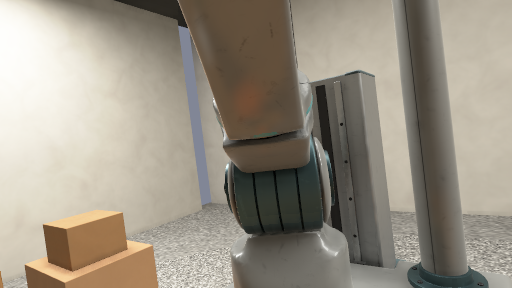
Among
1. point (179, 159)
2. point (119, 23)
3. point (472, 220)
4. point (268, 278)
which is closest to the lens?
point (268, 278)

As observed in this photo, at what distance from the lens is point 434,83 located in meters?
0.36

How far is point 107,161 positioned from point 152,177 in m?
0.77

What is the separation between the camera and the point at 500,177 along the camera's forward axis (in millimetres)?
3298

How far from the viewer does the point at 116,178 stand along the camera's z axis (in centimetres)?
428.4

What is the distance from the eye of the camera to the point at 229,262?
2994 mm

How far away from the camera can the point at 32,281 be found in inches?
81.69

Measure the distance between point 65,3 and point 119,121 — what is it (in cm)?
167.9

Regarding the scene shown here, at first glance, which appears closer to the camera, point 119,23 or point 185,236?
point 185,236

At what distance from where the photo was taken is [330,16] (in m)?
4.25

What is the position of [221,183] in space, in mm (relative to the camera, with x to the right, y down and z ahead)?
(-677, 776, 5815)

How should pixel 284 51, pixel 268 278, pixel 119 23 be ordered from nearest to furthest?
1. pixel 284 51
2. pixel 268 278
3. pixel 119 23

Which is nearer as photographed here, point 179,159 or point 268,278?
point 268,278

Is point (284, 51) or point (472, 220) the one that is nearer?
point (284, 51)

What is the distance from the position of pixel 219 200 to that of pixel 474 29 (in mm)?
4740

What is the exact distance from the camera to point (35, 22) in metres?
3.64

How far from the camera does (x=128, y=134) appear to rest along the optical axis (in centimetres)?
449.2

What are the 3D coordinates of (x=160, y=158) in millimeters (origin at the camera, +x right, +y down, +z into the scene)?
(-1583, 240, 4910)

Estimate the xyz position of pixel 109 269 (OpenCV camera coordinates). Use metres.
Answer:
(-0.963, 0.825, 1.947)

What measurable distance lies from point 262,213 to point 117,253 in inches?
85.93

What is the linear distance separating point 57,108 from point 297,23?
3.54 meters

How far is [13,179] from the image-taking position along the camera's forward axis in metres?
3.33

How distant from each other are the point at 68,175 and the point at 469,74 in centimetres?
499.2
